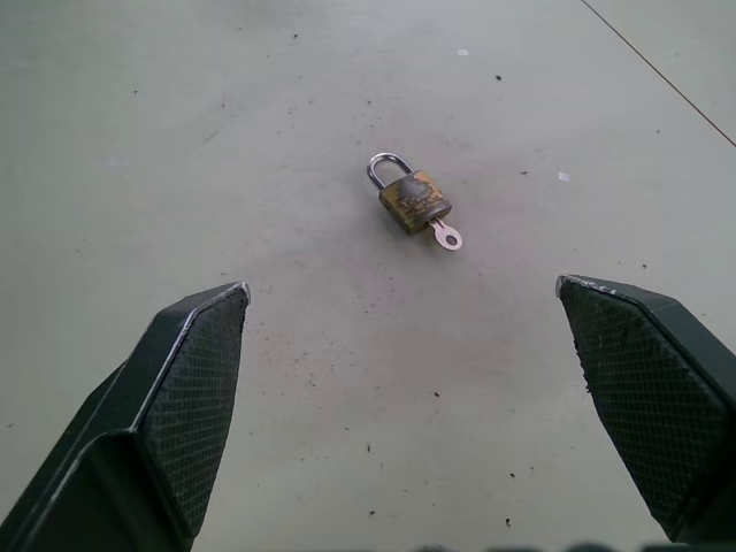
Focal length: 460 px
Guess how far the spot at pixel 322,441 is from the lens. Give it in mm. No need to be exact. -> Somewhere near 154 mm.
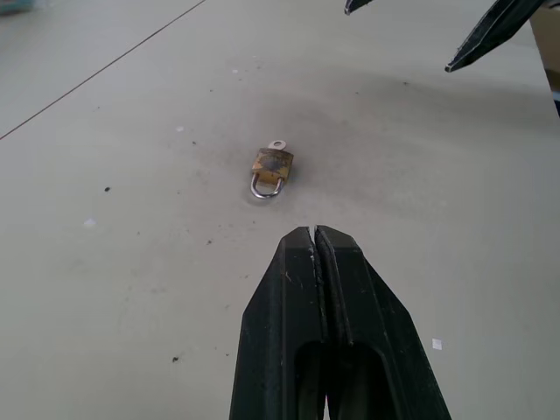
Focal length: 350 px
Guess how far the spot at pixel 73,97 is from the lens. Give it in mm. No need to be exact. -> Somewhere near 262 mm.
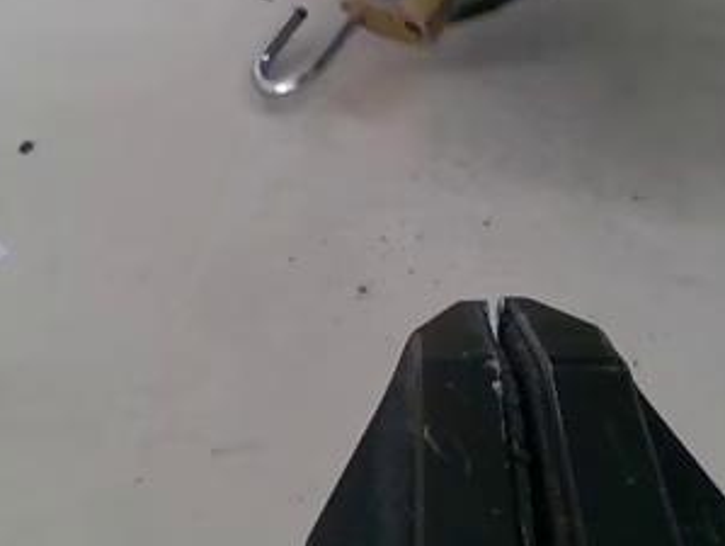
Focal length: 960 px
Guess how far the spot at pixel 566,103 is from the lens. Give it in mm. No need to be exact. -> Somewhere near 195 mm.
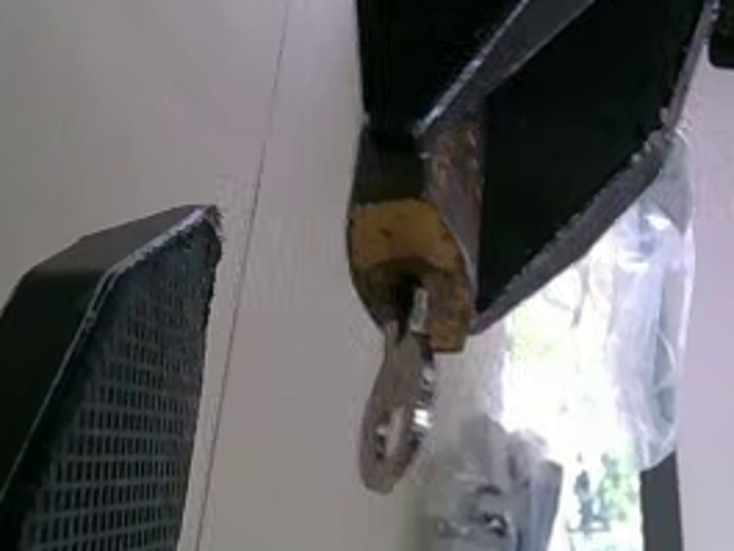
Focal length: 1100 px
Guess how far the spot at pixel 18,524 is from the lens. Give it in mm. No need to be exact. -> Somewhere near 61 mm.
